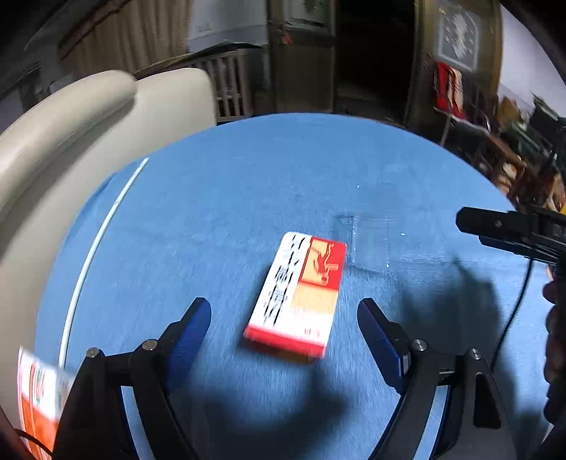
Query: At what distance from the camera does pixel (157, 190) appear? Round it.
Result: Maybe 11 inches.
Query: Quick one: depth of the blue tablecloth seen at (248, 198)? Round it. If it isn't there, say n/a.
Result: That's 10 inches.
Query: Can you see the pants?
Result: No.
